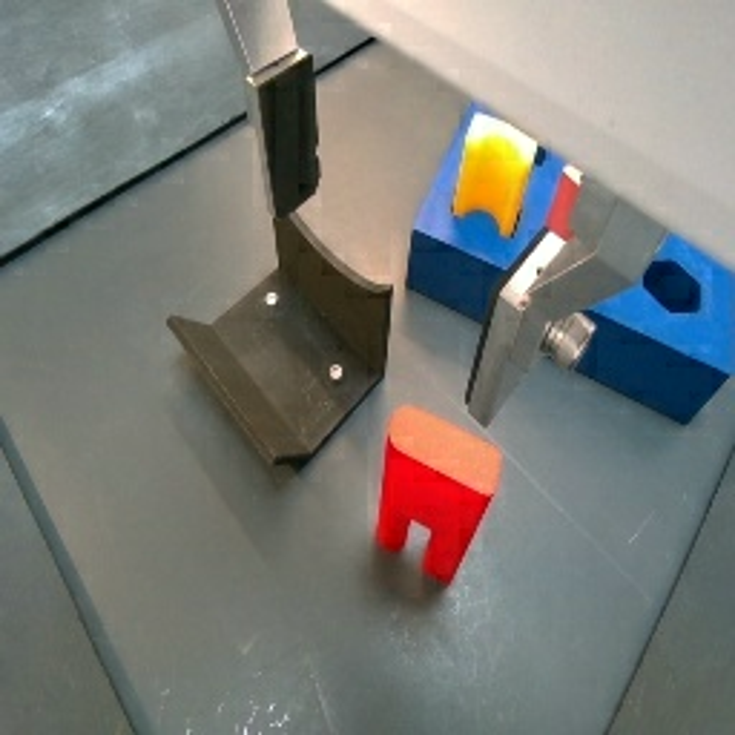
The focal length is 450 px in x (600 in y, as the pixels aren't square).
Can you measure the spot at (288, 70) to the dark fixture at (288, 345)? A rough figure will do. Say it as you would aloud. Twenty-one centimetres.
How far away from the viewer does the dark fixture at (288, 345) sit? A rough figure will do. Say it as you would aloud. Thirty-five centimetres.
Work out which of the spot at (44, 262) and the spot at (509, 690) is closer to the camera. The spot at (509, 690).
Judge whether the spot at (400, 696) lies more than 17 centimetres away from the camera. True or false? True.
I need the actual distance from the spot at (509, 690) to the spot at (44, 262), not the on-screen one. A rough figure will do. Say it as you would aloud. Forty-four centimetres.
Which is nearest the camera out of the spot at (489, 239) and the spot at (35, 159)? The spot at (489, 239).
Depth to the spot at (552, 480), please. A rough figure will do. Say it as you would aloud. Thirty-one centimetres.
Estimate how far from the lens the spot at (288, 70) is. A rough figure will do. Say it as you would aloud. Fifteen centimetres.
